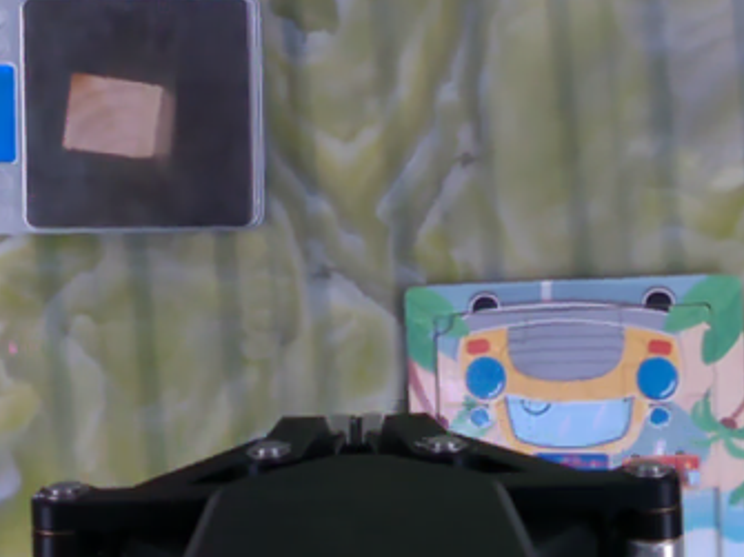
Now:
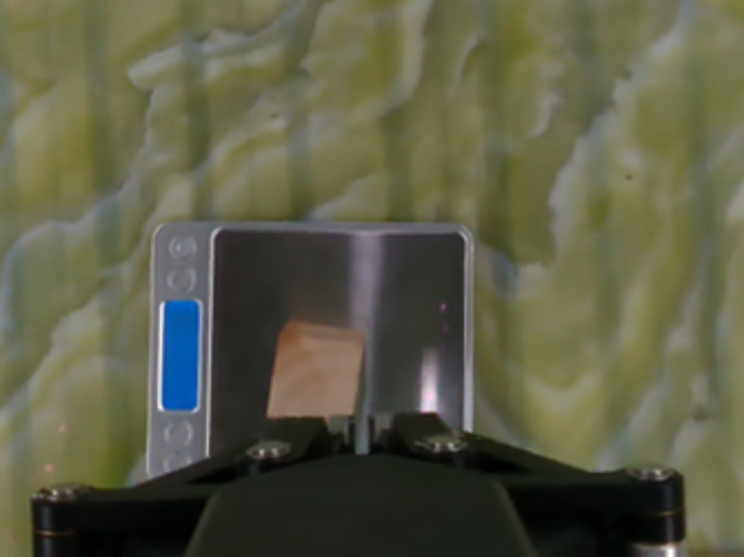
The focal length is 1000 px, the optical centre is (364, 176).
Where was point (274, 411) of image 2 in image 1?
[68, 146]
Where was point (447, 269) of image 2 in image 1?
[233, 29]
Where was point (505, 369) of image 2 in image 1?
[294, 124]
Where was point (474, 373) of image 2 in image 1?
[264, 125]
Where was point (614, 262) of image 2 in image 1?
[389, 26]
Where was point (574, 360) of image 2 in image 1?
[354, 115]
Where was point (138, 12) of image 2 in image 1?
out of view
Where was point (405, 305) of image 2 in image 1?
[197, 63]
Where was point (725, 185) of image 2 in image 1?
out of view
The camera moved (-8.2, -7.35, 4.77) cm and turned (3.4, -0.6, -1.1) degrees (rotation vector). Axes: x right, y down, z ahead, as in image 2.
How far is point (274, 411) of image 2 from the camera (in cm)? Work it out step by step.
Match in image 1: (68, 146)
Lens distortion: small
Corrected for the turn = (68, 146) rotated by (-3.4, 0.6, 1.1) degrees = (79, 200)
Disparity in y = 200 - 411 = -211 px
Pixels from centre = 200 - 176 = 24 px
Depth = (focal length * move down - pixels from centre * move ahead) / disparity = (1000 * (-7.35) - 24 * 4.77) / (-211) = (-7350 - 114.48) / (-211) = -7464.48 / (-211) = 35.4 cm
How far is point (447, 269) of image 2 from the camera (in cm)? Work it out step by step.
Match in image 1: (233, 29)
Lens distortion: small
Corrected for the turn = (233, 29) rotated by (-3.4, 0.6, 1.1) degrees = (247, 87)
Disparity in x = 247 - 447 = -200 px
Pixels from centre = 247 - 364 = -117 px
Depth = (focal length * move right - pixels from centre * move ahead) / disparity = (1000 * (-8.2) - (-117) * 4.77) / (-200) = (-8200 - (-558.09)) / (-200) = -7641.91 / (-200) = 38.2 cm
